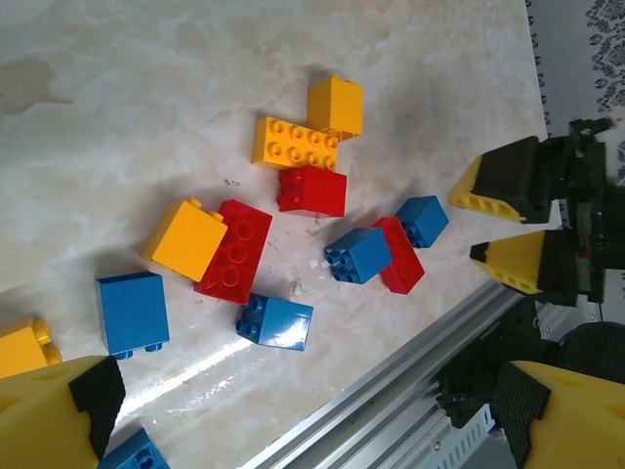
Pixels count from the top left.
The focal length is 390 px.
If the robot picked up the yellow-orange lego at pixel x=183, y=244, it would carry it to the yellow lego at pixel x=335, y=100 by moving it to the right in the frame.
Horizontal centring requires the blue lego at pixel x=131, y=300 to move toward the right.
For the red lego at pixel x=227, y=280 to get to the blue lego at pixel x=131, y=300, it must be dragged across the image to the left.
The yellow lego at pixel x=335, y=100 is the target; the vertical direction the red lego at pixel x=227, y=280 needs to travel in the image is up.
